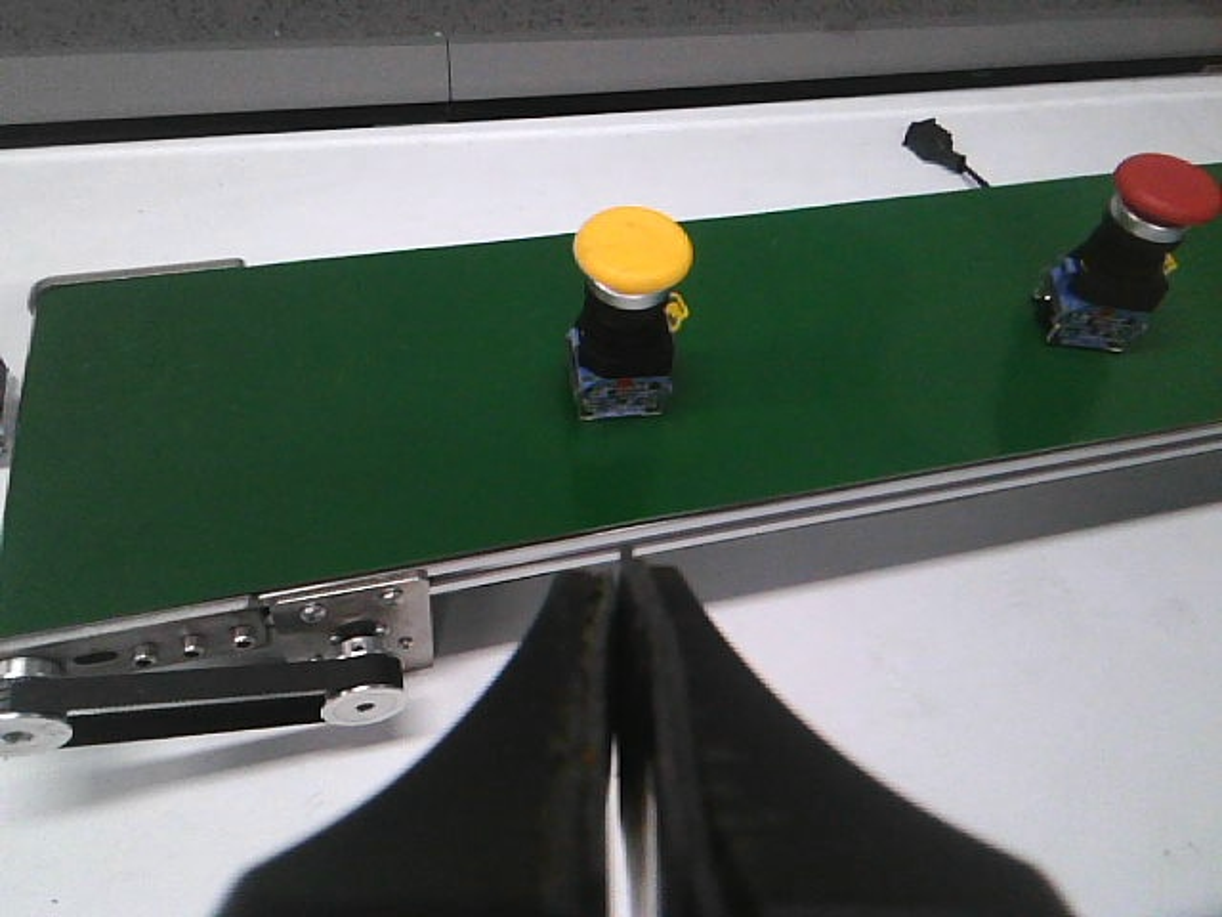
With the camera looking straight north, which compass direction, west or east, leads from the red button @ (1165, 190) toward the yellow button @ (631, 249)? west
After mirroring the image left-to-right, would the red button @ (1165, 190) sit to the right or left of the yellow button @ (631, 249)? left
